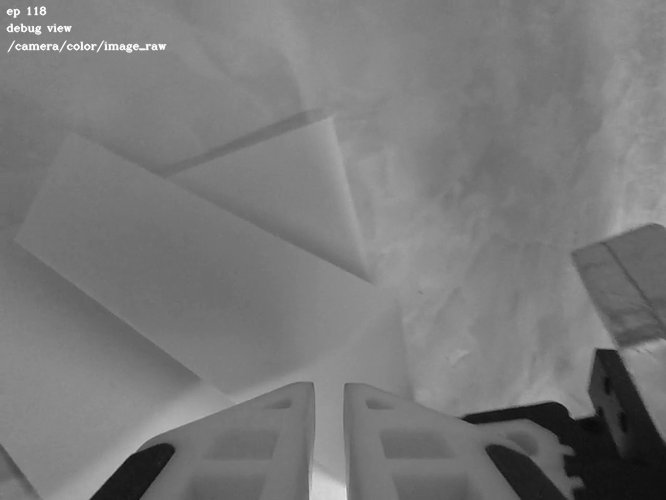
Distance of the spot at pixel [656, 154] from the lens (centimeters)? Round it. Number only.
31
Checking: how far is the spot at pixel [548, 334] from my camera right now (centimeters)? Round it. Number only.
23
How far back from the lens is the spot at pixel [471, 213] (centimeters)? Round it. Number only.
17
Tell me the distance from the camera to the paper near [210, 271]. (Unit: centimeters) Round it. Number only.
8
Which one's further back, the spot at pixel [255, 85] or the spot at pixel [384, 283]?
spot at pixel [384, 283]
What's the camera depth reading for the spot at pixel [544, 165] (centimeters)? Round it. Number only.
20
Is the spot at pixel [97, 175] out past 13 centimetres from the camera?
nope
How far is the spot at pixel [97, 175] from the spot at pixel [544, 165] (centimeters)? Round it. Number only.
19
